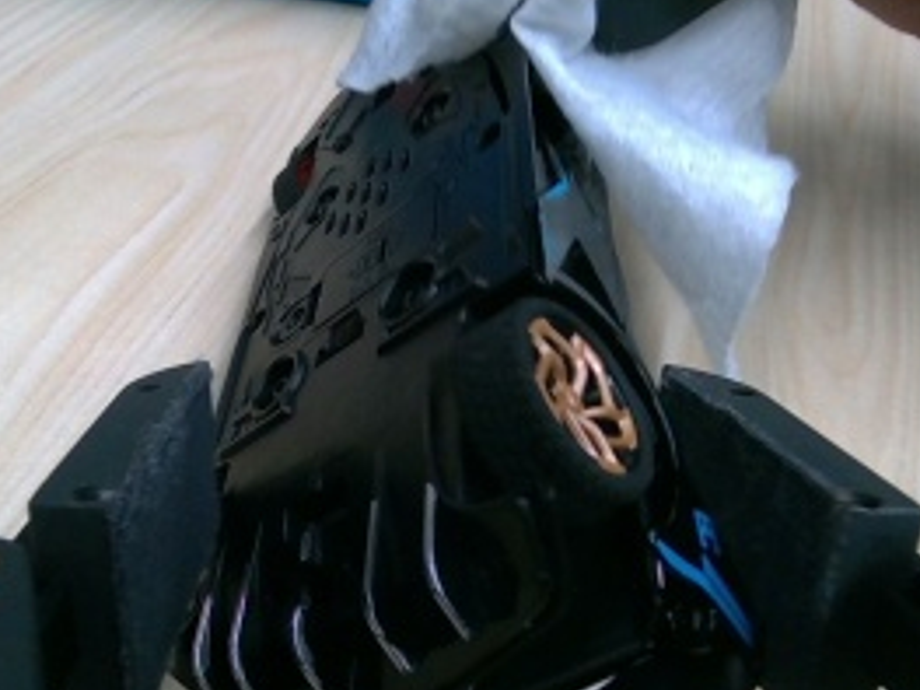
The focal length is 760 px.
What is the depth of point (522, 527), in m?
0.067
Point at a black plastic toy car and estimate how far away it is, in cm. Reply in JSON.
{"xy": [442, 586], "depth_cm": 6.9}
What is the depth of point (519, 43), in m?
0.101
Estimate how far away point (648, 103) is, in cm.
10.7
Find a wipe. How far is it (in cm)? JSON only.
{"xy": [662, 103], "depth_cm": 11.2}
